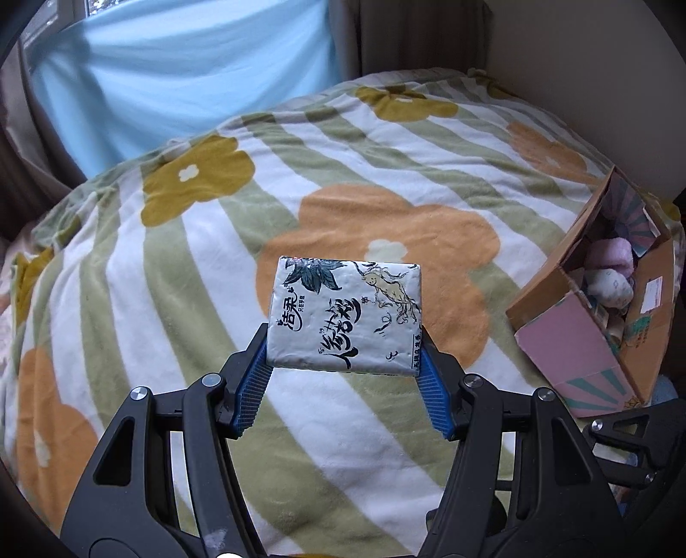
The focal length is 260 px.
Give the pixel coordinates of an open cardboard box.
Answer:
(600, 300)

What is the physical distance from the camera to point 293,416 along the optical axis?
0.196 metres

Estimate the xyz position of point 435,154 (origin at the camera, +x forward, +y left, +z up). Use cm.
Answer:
(45.0, -17.4, 20.4)

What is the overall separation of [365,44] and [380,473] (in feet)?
3.601

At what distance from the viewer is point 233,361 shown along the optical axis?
88 mm

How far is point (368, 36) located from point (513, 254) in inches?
35.13

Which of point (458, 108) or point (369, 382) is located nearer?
point (369, 382)

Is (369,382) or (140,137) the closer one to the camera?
(369,382)

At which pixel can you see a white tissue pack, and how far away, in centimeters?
(346, 312), 10.2 centimeters

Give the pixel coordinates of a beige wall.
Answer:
(557, 38)

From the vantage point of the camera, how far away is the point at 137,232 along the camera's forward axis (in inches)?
13.97

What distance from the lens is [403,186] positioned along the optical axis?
14.60 inches

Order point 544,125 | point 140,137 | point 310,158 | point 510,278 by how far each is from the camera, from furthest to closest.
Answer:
point 140,137 > point 544,125 > point 310,158 > point 510,278

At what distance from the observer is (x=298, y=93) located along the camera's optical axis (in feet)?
2.863

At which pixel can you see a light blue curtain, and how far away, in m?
(180, 72), 0.581 m

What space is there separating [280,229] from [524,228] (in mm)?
327

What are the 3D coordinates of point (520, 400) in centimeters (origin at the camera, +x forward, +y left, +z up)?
(6.4, -5.9, -4.6)

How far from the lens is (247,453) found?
0.564 feet

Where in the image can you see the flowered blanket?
[180,274]

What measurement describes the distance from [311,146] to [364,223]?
0.842 feet

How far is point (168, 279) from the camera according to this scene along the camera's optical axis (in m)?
0.269

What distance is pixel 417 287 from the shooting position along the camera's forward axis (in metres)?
0.106
